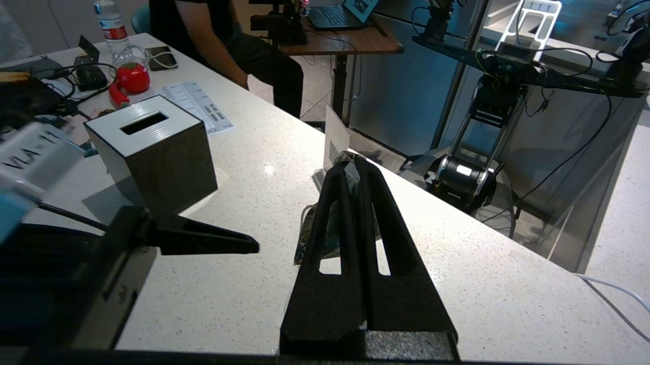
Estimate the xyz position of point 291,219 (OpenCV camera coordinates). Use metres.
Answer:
(-0.059, 0.065, 0.595)

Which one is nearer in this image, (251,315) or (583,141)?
(251,315)

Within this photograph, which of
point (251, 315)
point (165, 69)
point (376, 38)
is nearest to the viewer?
point (251, 315)

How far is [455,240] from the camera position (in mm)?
569

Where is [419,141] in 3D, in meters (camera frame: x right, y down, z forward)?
(0.507, -0.224, 1.723)

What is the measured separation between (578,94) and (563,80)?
220 millimetres

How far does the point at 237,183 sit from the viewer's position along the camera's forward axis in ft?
2.166

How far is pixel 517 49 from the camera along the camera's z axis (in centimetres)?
99.6

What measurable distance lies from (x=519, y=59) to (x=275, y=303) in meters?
1.036

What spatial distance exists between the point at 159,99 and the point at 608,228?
87.4cm

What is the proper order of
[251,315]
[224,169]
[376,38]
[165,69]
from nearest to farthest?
[251,315]
[224,169]
[165,69]
[376,38]

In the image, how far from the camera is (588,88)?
39.89 inches

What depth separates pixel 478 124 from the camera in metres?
1.257

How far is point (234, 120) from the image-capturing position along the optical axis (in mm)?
820

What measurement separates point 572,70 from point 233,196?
1209mm

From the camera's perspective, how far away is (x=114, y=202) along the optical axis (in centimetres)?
60.8

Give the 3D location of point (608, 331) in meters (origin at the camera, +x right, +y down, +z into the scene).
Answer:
(0.403, 0.209, 0.452)

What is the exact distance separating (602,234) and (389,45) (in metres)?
0.970

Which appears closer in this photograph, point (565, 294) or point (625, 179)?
point (565, 294)

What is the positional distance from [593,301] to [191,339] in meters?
0.589

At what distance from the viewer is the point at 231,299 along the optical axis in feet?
1.563

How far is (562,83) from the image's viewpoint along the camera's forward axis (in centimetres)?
101.5

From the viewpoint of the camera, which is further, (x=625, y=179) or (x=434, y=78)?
(x=434, y=78)
